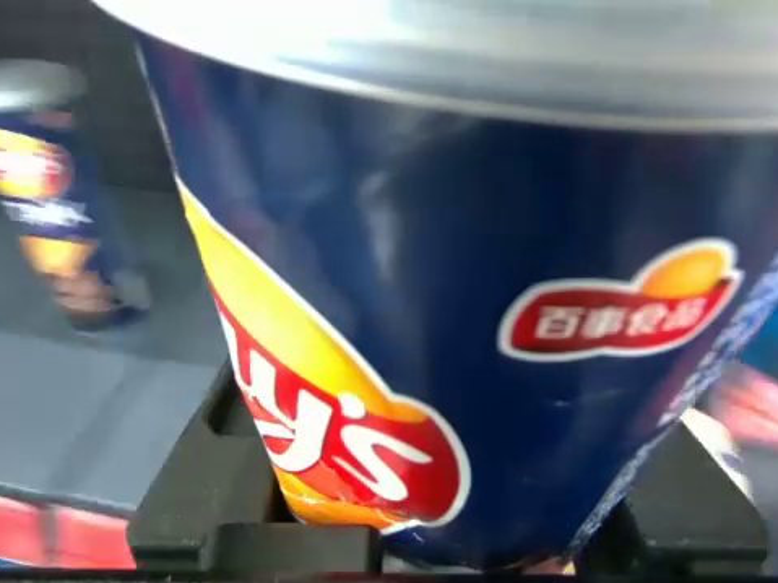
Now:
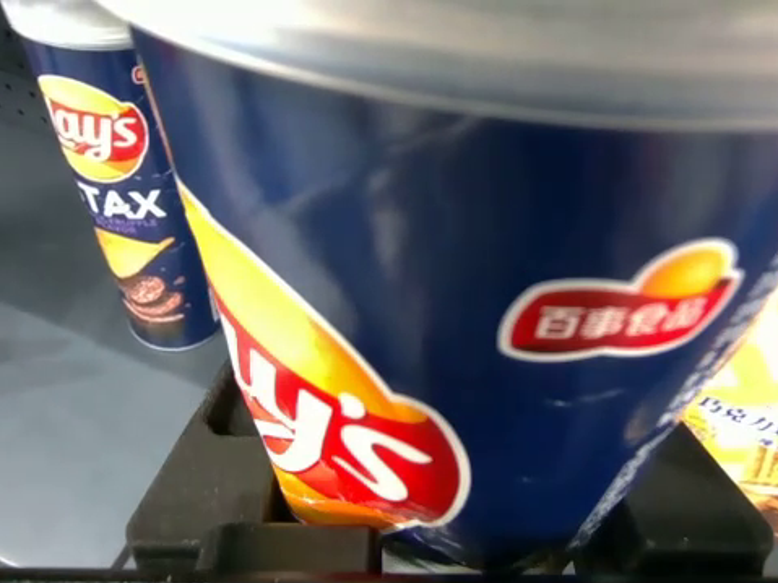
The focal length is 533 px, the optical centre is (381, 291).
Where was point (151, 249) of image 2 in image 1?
[82, 249]
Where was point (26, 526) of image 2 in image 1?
out of view
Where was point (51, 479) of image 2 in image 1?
[13, 427]
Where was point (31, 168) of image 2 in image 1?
out of view
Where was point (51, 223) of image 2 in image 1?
[0, 269]
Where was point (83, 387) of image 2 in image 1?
[35, 368]
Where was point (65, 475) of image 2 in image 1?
[25, 423]
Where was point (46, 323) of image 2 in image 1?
[2, 334]
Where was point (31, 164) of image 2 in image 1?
out of view
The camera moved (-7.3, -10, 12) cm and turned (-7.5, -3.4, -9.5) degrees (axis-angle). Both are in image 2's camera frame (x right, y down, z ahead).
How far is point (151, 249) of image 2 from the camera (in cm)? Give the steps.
Same point in image 1: (82, 249)
Lens distortion: small
With the camera's turn undone = (82, 249) rotated by (7.5, 3.4, 9.5) degrees = (132, 134)
Shift in y = 134 - 249 = -115 px
Pixels from centre = 134 - 291 = -157 px
Depth = (focal length · move down - pixels from centre · move ahead) / shift = (533 · (-10) - (-157) · 12) / (-115) = (-5330 - (-1884)) / (-115) = -3446 / (-115) = 30.0 cm
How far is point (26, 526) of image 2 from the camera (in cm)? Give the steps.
Same point in image 1: out of view, so can't triangulate
Depth by eye ≈ 27.5 cm
